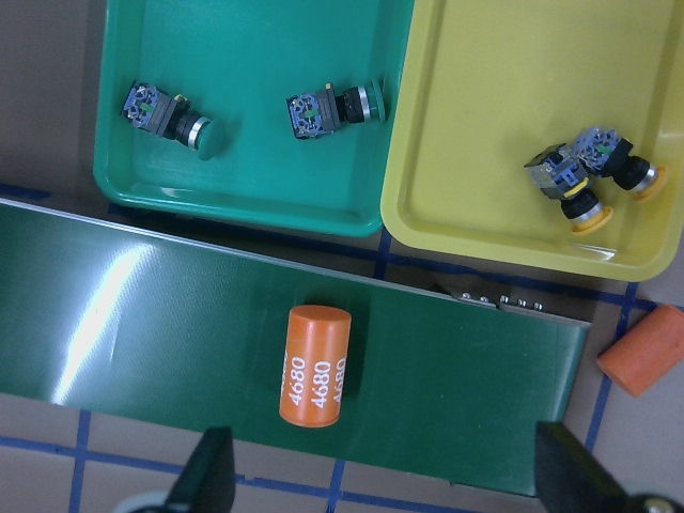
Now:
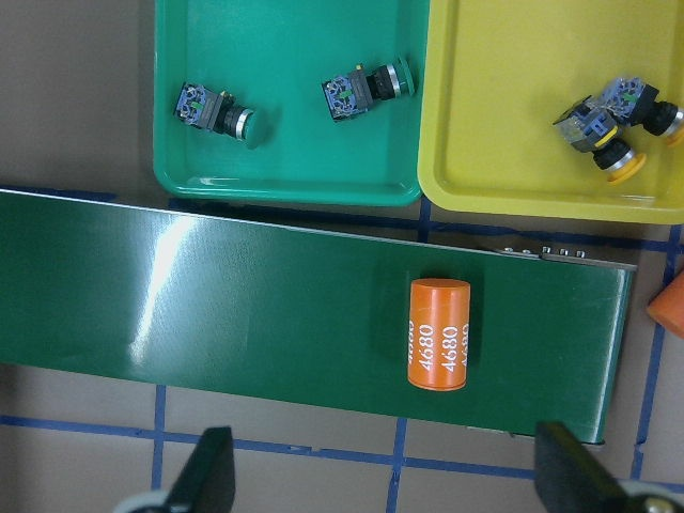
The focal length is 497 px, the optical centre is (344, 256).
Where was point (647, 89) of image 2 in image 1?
[622, 142]
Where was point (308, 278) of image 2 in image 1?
[253, 310]
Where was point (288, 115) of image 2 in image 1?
[247, 127]
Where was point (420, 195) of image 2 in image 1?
[381, 226]
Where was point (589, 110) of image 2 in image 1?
[562, 158]
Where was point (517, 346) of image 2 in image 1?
[465, 398]
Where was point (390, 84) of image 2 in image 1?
[360, 108]
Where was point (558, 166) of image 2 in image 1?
[524, 210]
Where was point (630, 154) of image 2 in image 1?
[597, 207]
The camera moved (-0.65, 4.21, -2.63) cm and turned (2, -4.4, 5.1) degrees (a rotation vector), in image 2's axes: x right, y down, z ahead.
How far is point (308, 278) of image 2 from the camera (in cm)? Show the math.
In image 1: (253, 310)
Lens distortion: small
Without the rotation = (253, 310) rotated by (-2, 4.4, -5.1) degrees = (297, 333)
Shift in y = 333 − 278 = 55 px
Pixels from centre = 333 − 256 = 77 px
Depth = (focal length × move down − pixels from centre × move ahead) / shift = (497 × 4.21 − 77 × (-2.63)) / 55 = (2092.37 − (-202.51)) / 55 = 2294.88 / 55 = 41.7 cm
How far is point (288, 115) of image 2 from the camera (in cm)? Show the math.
In image 1: (247, 127)
Lens distortion: small
Without the rotation = (247, 127) rotated by (-2, 4.4, -5.1) degrees = (277, 154)
Shift in y = 154 − 115 = 39 px
Pixels from centre = 154 − 256 = -102 px
Depth = (focal length × move down − pixels from centre × move ahead) / shift = (497 × 4.21 − (-102) × (-2.63)) / 39 = (2092.37 − 268.26) / 39 = 1824.11 / 39 = 46.8 cm
